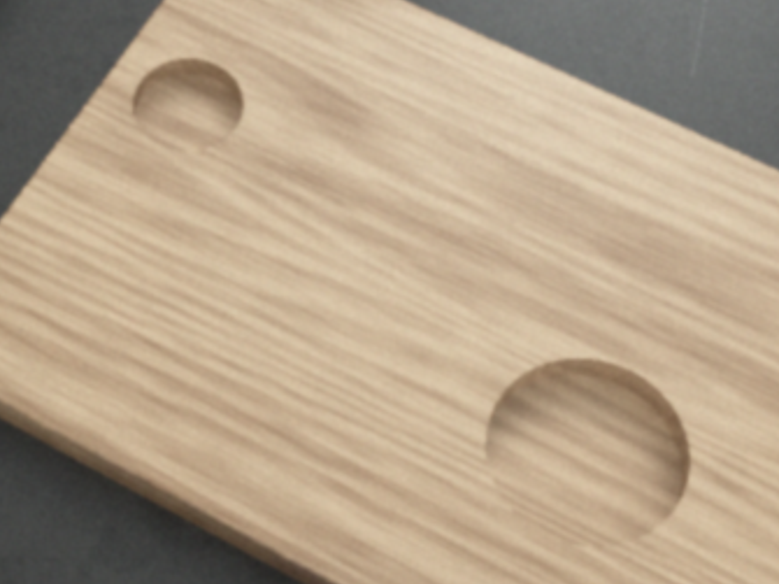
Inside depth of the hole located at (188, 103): 0.6 centimetres
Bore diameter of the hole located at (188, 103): 2.4 centimetres
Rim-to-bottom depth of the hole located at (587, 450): 0.8 centimetres
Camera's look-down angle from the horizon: 62 deg
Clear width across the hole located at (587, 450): 4.1 centimetres
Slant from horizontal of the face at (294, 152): 0 deg
